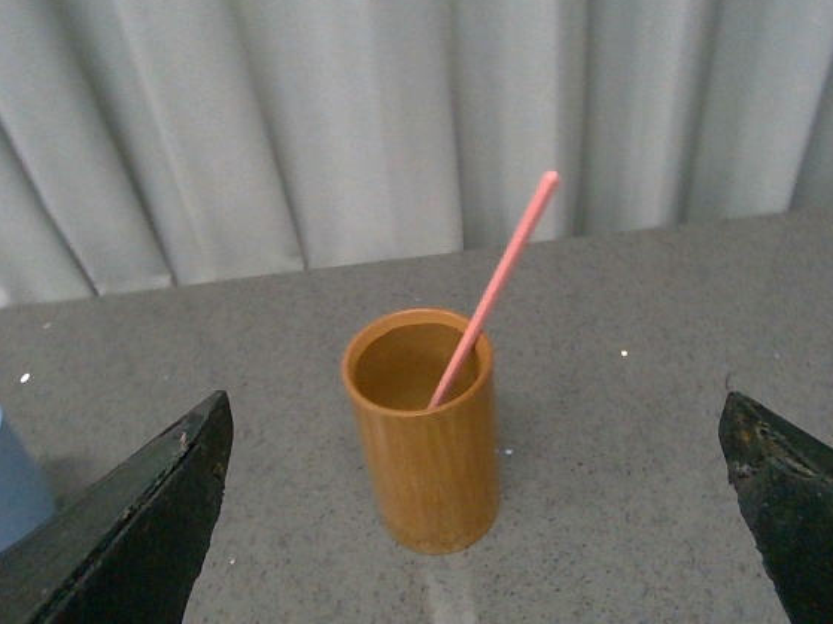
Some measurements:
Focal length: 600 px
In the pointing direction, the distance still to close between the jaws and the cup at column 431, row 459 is 0.141 m.
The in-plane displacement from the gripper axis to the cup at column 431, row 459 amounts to 0.001 m to the left and 0.167 m down.
